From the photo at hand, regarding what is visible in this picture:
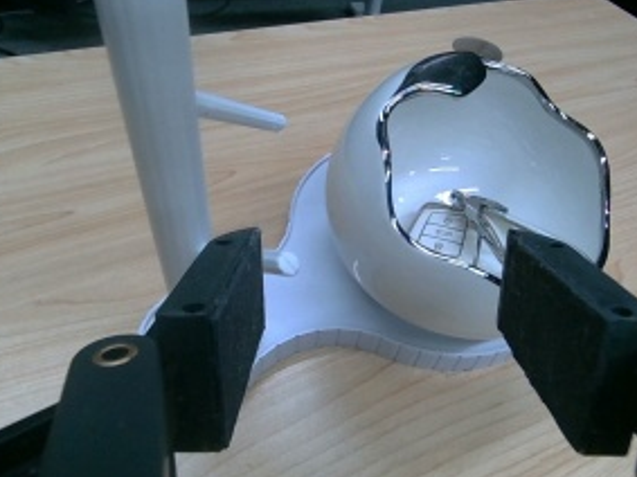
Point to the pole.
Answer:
(154, 113)

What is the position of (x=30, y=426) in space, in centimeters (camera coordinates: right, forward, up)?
(-3.9, 6.6, -2.5)

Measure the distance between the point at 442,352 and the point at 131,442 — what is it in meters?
0.257

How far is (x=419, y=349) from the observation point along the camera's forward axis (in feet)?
0.948

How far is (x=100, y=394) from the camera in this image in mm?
61

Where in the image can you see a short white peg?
[241,111]

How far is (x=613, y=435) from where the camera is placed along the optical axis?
0.075 m

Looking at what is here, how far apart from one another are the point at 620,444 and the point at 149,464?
7.1cm

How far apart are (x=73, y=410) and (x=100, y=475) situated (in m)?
0.012

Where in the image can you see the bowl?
(487, 194)

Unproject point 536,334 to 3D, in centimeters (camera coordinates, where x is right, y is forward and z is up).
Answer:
(4.2, 9.1, -1.8)

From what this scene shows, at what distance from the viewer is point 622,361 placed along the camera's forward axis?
0.235 feet

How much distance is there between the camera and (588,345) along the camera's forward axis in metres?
0.075

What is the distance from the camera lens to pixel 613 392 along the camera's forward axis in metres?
0.073

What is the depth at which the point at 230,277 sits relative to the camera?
0.085m

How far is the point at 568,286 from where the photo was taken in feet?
0.266

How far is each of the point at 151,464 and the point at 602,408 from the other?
0.216 feet
